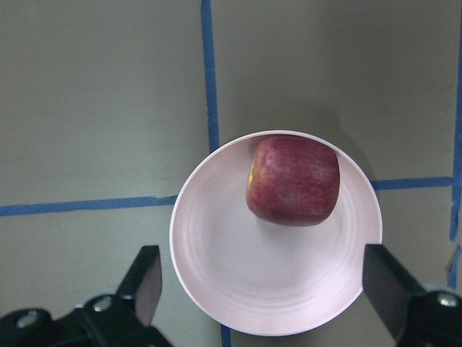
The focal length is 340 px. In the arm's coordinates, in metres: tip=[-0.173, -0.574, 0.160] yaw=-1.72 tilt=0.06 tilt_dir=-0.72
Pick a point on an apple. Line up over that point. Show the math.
Apple: pixel (294, 176)
Going straight down, the gripper lands at: (249, 199)
Error right in the image ≈ 0.032 m
Error up in the image ≈ 0.021 m
Image right, in the arm's axes = (cos(yaw), sin(yaw)) = (cos(-1.72), sin(-1.72)) = (-0.149, -0.989)
Image up, in the arm's axes = (-sin(yaw), cos(yaw)) = (0.989, -0.149)
Move = error right × image right + error up × image up = 0.032 × (-0.149, -0.989) + 0.021 × (0.989, -0.149) = (0.016, -0.035) m
New position = tip + move = (-0.173, -0.574) + (0.016, -0.035) = (-0.157, -0.609) m
Length of the move = √(0.016² + (-0.035)²) = 0.038 m
Lined up before moving (within 0.02 m)? 0.038 ≥ 0.02, so no
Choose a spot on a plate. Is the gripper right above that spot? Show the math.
Plate: pixel (267, 278)
Going straight down, the gripper lands at: (249, 199)
Error right in the image ≈ 0.020 m
Error up in the image ≈ -0.097 m
Image right, in the arm's axes = (cos(yaw), sin(yaw)) = (cos(-1.72), sin(-1.72)) = (-0.149, -0.989)
Image up, in the arm's axes = (-sin(yaw), cos(yaw)) = (0.989, -0.149)
Move = error right × image right + error up × image up = 0.020 × (-0.149, -0.989) + (-0.097) × (0.989, -0.149) = (-0.099, -0.005) m
New position = tip + move = (-0.173, -0.574) + (-0.099, -0.005) = (-0.272, -0.579) m
Length of the move = √((-0.099)² + (-0.005)²) = 0.099 m
Lined up (within 0.02 m)? 0.099 ≥ 0.02, so no
